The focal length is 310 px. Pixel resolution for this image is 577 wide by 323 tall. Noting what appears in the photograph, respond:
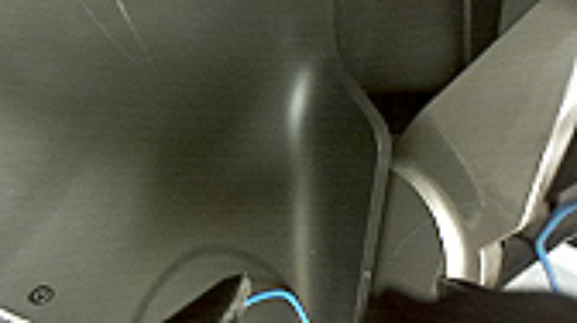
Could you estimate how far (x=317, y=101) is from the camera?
181 millimetres

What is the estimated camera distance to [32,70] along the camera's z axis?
4.85 inches

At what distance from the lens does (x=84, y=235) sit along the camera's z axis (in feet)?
0.47

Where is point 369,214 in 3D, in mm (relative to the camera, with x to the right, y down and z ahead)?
(51, 27, 185)

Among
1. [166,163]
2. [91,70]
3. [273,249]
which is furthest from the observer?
[273,249]

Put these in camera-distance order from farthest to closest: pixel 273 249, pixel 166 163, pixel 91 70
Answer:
pixel 273 249 > pixel 166 163 > pixel 91 70

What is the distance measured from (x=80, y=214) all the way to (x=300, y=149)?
0.390 feet

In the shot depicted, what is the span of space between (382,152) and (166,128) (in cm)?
11.4

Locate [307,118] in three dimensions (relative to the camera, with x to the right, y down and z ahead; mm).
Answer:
(14, -31, 183)

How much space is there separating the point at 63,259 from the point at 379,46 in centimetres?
25.7

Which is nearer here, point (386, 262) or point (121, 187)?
point (121, 187)

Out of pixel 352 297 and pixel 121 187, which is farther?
pixel 352 297

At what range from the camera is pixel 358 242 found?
0.20 metres

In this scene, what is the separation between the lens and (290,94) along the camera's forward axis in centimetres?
18.0

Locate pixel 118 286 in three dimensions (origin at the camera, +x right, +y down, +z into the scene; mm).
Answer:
(-85, 60, 158)

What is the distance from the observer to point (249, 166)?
7.03 inches

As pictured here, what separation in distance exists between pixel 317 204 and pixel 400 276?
0.07 m

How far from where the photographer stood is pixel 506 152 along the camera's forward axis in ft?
0.49

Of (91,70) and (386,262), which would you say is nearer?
(91,70)

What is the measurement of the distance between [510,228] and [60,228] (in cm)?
21.1

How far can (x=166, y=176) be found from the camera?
15.7cm

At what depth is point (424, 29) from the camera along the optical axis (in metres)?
0.27

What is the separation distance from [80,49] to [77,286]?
110 mm
